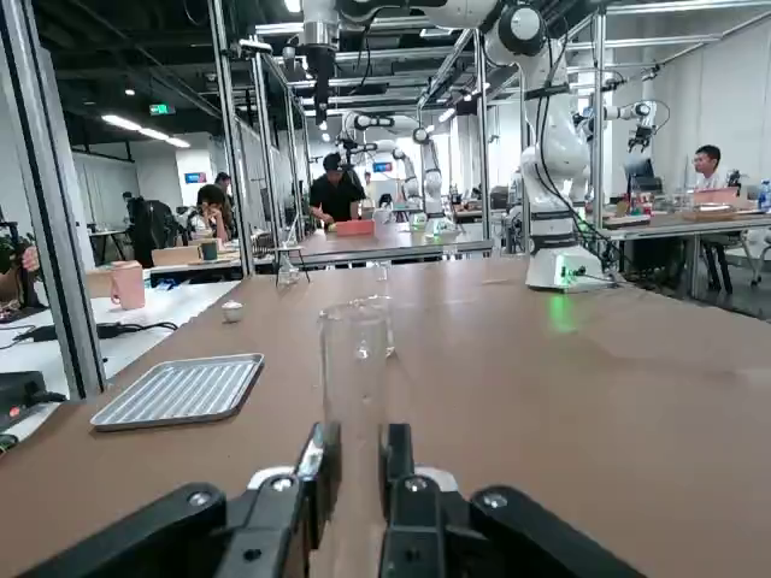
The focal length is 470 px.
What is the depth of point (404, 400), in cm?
64.8
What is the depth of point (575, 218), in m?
1.266
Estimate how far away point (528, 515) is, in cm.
9.6
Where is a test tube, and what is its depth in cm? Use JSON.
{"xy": [354, 330], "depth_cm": 13.0}
